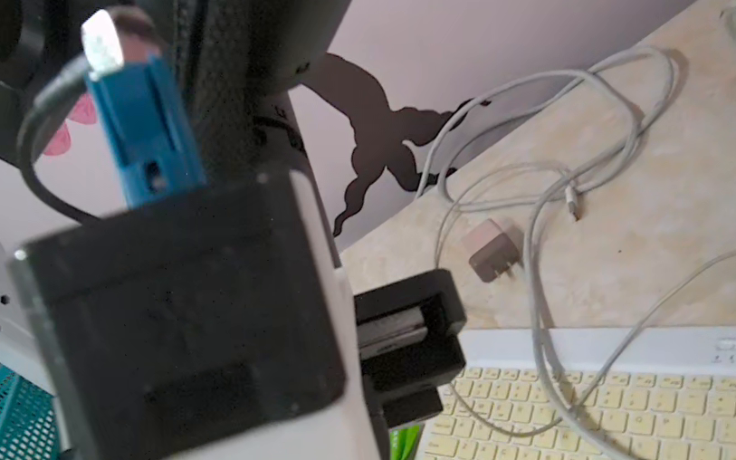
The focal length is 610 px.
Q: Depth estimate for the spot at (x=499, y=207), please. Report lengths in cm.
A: 64.0 cm or so.
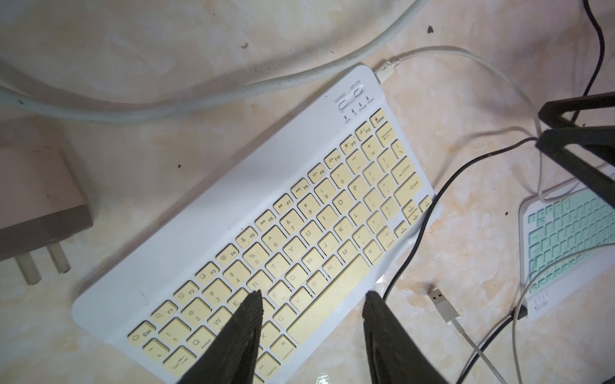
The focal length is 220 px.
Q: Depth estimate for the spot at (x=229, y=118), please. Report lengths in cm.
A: 14.0 cm or so.
